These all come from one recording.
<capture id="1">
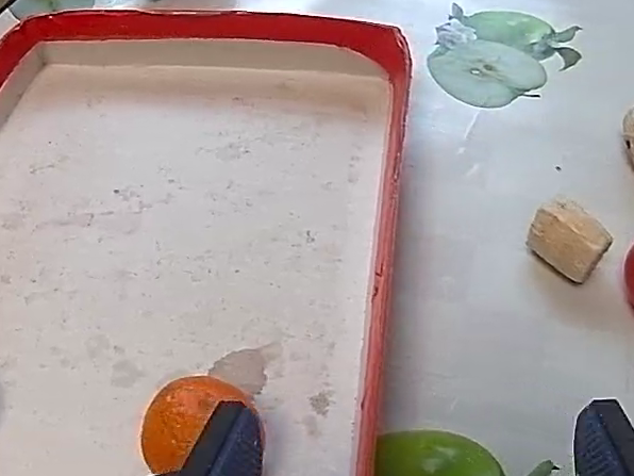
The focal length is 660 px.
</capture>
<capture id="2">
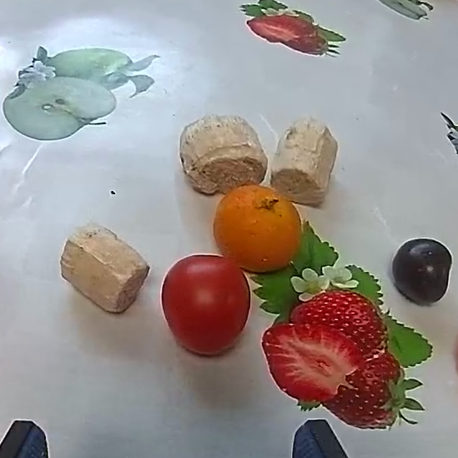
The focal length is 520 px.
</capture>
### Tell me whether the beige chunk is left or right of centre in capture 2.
left

